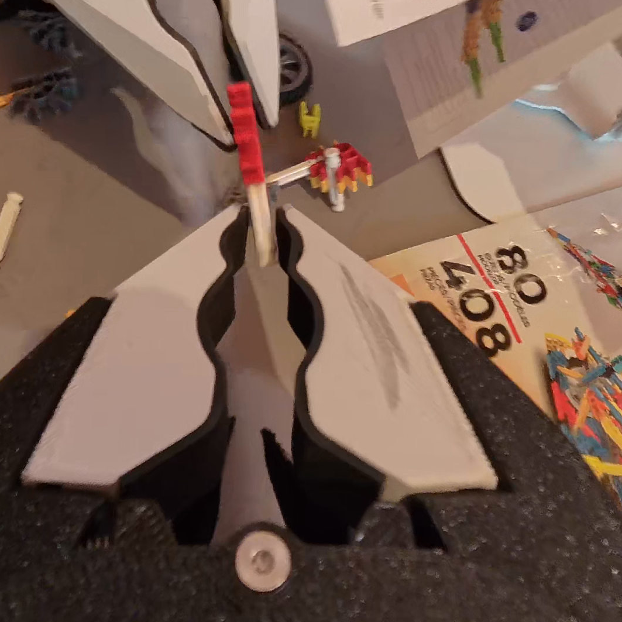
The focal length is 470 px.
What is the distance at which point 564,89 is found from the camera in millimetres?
300

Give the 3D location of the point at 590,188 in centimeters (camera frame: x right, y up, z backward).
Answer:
(16.0, 7.4, -28.3)

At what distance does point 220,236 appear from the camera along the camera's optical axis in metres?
0.113

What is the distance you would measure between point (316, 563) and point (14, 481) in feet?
0.134

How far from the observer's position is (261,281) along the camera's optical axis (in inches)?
8.29

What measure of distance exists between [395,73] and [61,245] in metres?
0.166

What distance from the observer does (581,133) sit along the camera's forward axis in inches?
11.58

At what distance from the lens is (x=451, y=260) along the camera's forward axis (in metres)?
0.234

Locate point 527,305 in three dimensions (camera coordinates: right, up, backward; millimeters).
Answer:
(103, 6, -239)

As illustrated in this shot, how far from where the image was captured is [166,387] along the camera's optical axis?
0.251 feet

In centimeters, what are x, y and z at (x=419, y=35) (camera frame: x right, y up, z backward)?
(4.7, 12.2, -20.0)

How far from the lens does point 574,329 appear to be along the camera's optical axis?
0.806 feet

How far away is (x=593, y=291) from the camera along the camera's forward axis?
258 millimetres

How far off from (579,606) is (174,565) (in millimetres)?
44

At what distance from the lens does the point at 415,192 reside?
0.249 m
